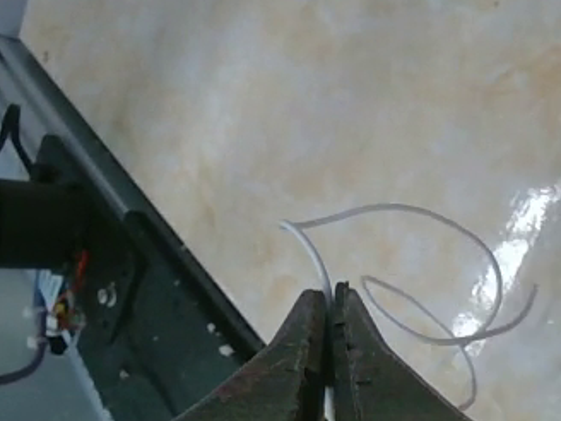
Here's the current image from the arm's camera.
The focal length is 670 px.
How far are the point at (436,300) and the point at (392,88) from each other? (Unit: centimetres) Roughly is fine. Around 9 cm.
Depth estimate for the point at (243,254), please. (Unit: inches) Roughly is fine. Around 14 in.
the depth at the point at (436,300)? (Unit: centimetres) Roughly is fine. Around 26 cm.
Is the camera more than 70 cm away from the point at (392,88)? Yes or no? No.
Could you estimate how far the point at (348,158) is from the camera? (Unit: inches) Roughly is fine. Around 12 in.
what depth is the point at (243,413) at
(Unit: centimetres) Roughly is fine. Around 8 cm.
